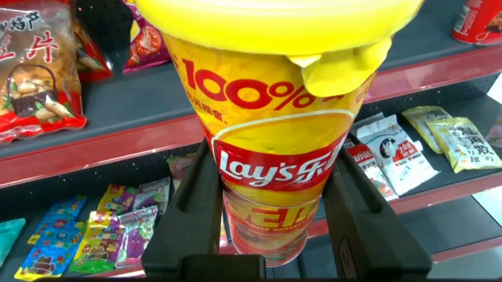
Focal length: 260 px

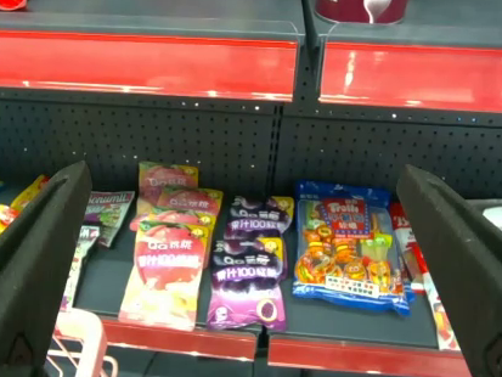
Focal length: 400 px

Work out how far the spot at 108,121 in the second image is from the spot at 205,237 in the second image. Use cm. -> approx. 27 cm
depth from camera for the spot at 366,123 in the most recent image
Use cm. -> approx. 66 cm
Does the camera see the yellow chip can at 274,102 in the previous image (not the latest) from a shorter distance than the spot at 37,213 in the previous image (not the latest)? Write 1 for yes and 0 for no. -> 1
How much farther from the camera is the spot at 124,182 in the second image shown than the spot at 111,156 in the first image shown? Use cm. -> 41 cm
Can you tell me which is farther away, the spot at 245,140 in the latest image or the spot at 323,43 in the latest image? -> the spot at 245,140 in the latest image
